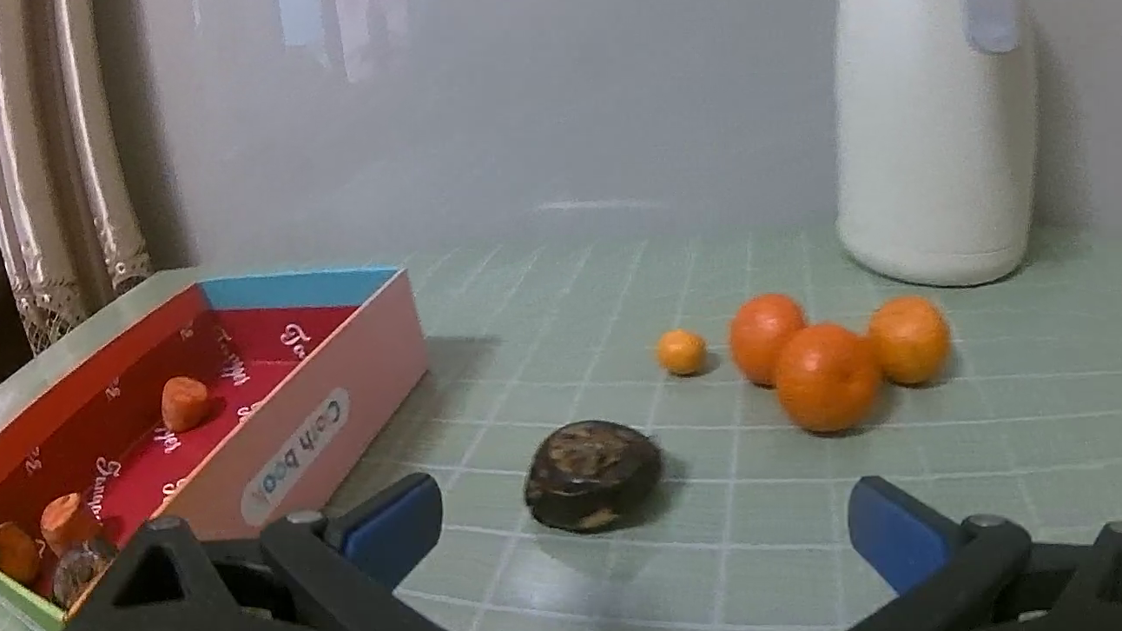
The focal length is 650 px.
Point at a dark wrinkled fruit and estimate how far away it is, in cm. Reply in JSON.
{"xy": [592, 476], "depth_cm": 20.6}
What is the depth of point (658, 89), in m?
0.452
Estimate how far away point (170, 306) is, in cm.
30.6
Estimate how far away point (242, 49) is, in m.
0.498
